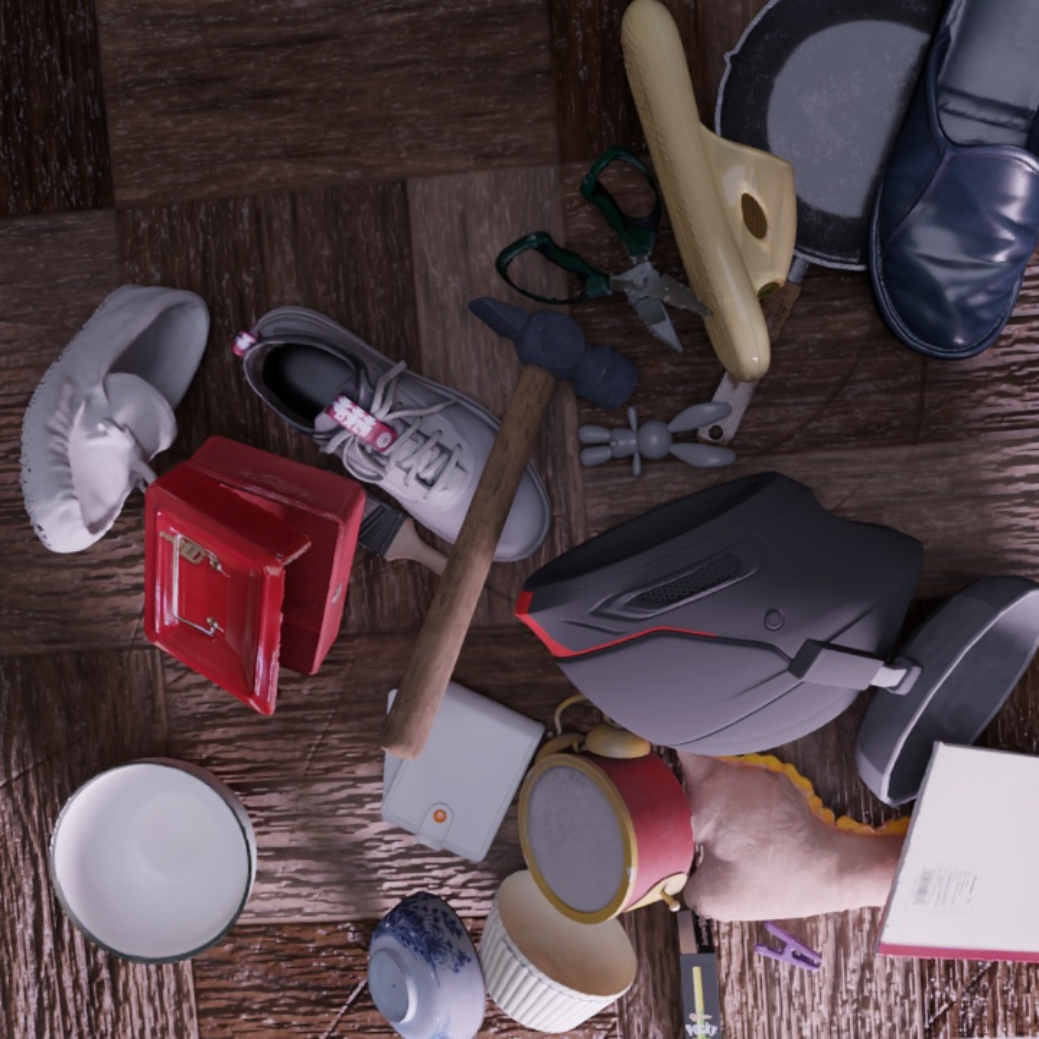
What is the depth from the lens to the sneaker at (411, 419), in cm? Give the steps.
Edges: (252, 326), (546, 535)
True size across the line of sight: about 25.2 cm
Size in pixels = sqrt((546 - 252)^2 + (535 - 326)^2) = 361 px
Focal length: about 1320 px
Distance from the camera = focal length * true size / size in pixels = 1320 * 25.2 / 361 = 92.1 cm
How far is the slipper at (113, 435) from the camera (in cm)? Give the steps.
Edges: (188, 291), (47, 548)
True size across the line of sight: about 20.0 cm
Size in pixels = sqrt((188 - 47)^2 + (548 - 291)^2) = 293 px
Distance from the camera = focal length * true size / size in pixels = 1320 * 20.0 / 293 = 90.1 cm
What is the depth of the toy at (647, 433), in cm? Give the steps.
Edges: (581, 464), (735, 452)
True size across the line of sight: about 11.0 cm
Size in pixels = sqrt((735 - 581)^2 + (464 - 452)^2) = 154 px
Distance from the camera = focal length * true size / size in pixels = 1320 * 11.0 / 154 = 94.3 cm
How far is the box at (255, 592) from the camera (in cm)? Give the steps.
Edges: (260, 449), (260, 714)
True size across the line of sight: about 18.6 cm
Size in pixels = 714 - 449 = 265 px
Distance from the camera = focal length * true size / size in pixels = 1320 * 18.6 / 265 = 92.6 cm
